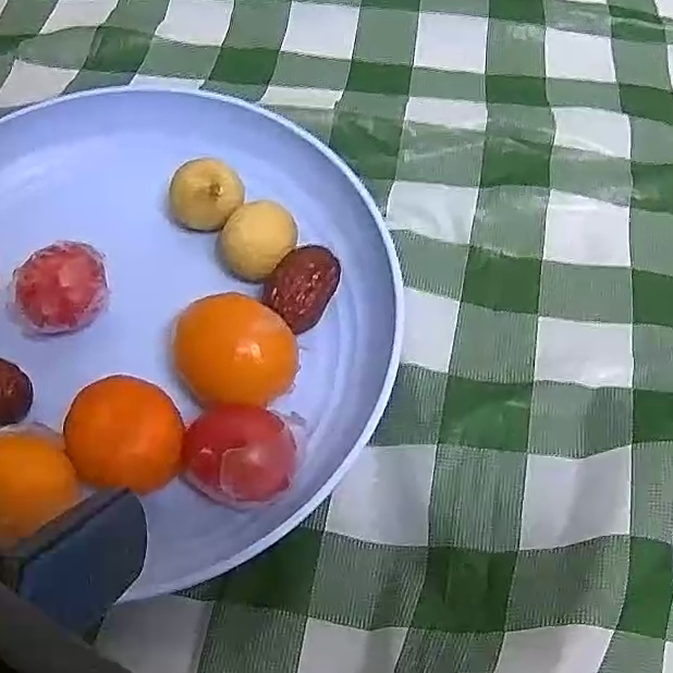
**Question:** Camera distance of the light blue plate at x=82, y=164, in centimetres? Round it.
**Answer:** Approximately 30 centimetres.

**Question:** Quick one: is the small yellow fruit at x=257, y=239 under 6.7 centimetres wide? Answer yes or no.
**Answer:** Yes.

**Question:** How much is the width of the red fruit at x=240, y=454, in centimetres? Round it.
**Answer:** Around 3 centimetres, I'd say.

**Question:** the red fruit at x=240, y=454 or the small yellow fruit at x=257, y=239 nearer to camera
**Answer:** The red fruit is closer to the camera.

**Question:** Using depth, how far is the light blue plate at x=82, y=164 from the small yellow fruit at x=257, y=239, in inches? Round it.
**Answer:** They're about 3 inches apart.

